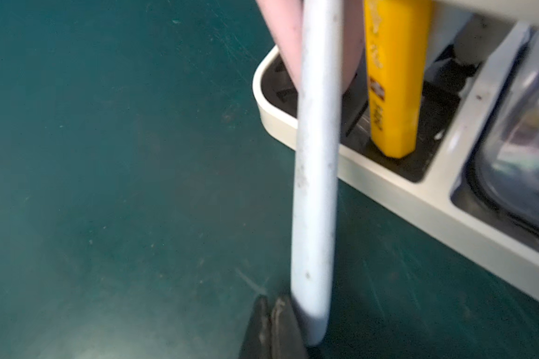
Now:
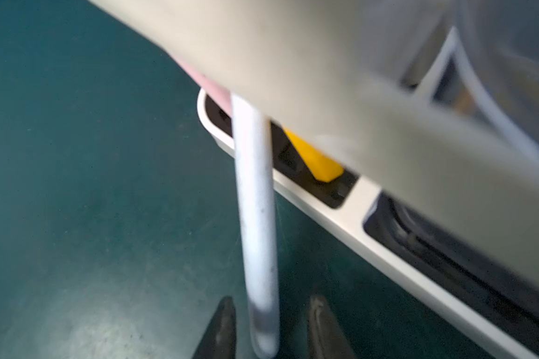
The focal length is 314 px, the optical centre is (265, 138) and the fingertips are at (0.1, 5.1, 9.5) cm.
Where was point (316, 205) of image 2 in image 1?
[392, 178]
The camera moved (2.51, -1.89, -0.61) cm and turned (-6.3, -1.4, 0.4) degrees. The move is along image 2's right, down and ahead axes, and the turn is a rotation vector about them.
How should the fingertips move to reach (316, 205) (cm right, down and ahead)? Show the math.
Same point in image 1: (392, 178)
Lens distortion: small
With the camera's turn undone = (392, 178) rotated by (6.3, 1.4, -0.4) degrees = (400, 143)
Disparity in x = 400 − 316 = 84 px
Pixels from centre = 400 − 265 = 135 px
Depth = (focal length × move right − pixels from centre × move ahead) / disparity = (314 × 2.51 − 135 × (-0.61)) / 84 = (788.14 − (-82.35)) / 84 = 870.49 / 84 = 10.4 cm
Right of the camera = (x − centre x) × depth / focal length = (316 − 265) × 10.4 / 314 = 1.7 cm
Down from the camera = (y − centre y) × depth / focal length = (205 − 138) × 10.4 / 314 = 2.2 cm
From the fingertips = (right, down, depth) − fingertips = (1.7, 2.2, 10.4) − (0.1, 5.1, 9.5) = (1.6, -2.9, 0.9) cm
Is that point where the fingertips would close? no
